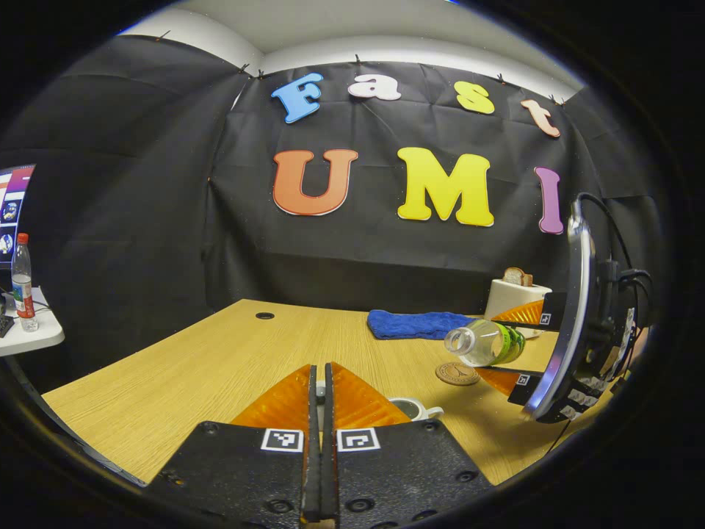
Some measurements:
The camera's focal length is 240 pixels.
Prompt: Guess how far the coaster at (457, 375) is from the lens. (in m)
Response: 0.339 m

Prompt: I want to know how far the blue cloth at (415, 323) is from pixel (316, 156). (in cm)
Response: 69.6 cm

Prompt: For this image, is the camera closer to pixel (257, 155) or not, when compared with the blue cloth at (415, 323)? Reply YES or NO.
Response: NO

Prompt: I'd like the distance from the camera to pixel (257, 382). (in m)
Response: 0.280 m

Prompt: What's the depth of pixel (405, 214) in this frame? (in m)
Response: 0.703 m

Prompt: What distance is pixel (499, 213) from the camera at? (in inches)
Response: 25.7 in

